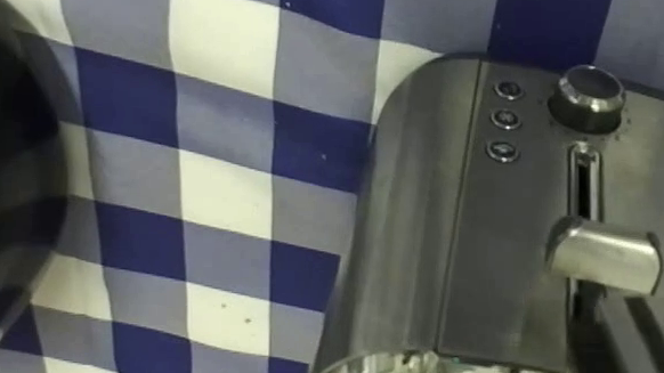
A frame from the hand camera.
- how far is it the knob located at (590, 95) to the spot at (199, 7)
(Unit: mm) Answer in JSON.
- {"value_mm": 168}
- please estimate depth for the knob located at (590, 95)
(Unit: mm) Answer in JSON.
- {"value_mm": 284}
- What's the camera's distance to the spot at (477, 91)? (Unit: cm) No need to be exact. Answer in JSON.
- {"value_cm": 31}
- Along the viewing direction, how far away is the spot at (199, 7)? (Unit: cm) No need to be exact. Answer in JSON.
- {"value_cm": 36}
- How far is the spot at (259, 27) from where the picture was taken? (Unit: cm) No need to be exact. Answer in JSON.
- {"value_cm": 36}
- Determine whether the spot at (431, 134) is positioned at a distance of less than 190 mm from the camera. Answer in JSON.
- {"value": false}
